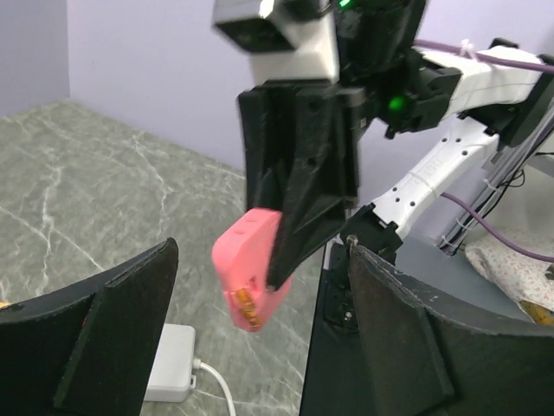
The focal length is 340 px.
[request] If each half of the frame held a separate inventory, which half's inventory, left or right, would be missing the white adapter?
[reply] right
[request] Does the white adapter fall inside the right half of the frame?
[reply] no
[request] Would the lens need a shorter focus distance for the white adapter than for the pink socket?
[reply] no
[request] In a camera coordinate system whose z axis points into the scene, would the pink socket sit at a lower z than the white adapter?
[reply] yes
